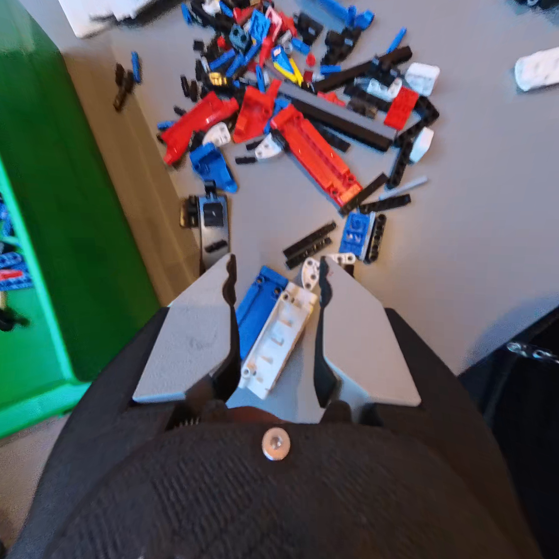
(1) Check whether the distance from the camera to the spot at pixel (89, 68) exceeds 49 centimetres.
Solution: No
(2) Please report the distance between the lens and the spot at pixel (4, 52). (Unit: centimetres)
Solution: 12.5 centimetres.
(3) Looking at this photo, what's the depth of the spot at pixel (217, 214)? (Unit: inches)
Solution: It's roughly 7.4 inches from the lens.
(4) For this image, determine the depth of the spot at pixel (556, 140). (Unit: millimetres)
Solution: About 191 millimetres.
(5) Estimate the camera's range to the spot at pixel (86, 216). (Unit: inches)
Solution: That's 5.4 inches.
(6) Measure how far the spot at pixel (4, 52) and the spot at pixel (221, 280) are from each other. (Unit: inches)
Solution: Around 6.8 inches.
